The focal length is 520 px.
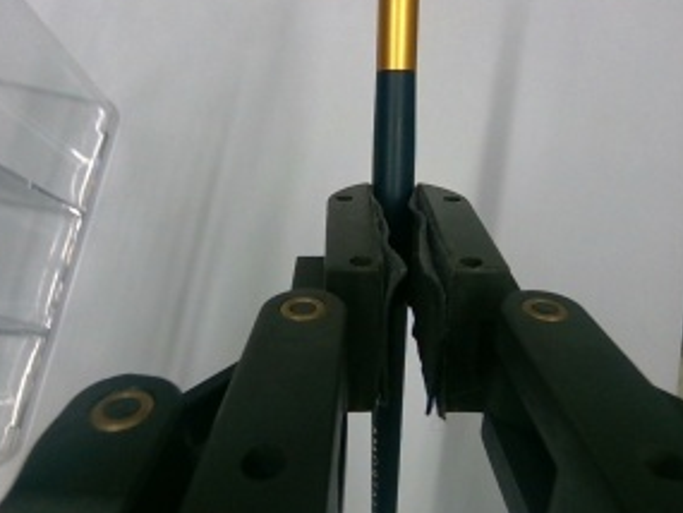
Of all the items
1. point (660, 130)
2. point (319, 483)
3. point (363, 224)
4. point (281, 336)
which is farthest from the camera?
point (660, 130)

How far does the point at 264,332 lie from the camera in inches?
2.80

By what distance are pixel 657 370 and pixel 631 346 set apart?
1.2cm

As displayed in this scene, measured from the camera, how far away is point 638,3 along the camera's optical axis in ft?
0.654

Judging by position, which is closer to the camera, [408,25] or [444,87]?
[408,25]

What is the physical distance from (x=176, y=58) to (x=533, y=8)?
0.138 meters

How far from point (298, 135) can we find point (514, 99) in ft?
0.267

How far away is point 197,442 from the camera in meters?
0.066

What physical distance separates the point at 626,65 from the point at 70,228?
0.211 m

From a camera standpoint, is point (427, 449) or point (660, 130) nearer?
point (427, 449)

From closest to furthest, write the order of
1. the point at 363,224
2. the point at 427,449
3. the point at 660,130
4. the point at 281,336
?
the point at 281,336
the point at 363,224
the point at 427,449
the point at 660,130

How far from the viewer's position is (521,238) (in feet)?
0.597

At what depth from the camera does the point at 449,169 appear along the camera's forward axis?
0.186m

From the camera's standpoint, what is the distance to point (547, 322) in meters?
0.072

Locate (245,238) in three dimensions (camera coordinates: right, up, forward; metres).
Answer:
(-0.033, 0.006, 0.180)

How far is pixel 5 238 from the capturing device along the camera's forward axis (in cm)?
17.1

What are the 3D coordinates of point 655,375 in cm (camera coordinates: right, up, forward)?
(10.8, -4.1, 17.5)

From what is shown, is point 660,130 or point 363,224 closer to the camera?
point 363,224

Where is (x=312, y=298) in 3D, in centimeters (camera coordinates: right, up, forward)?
(-0.4, -0.6, 7.8)

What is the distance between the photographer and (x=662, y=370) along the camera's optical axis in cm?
17.5

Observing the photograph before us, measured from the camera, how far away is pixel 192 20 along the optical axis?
193 millimetres

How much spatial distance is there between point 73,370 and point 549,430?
0.519ft
